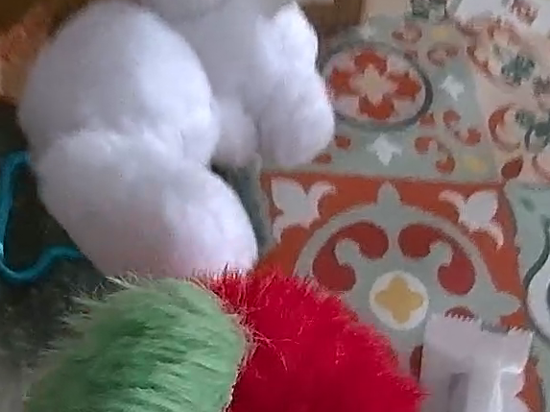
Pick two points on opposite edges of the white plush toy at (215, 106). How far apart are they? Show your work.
Real size ≈ 8.9 cm
Endpoints: (18, 113), (329, 103)
Size in pixels = √((329 - 18)² + (113 - 103)²) = 311 px
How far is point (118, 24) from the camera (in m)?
0.150
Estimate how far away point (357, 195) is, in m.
0.204
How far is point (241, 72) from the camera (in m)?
0.154
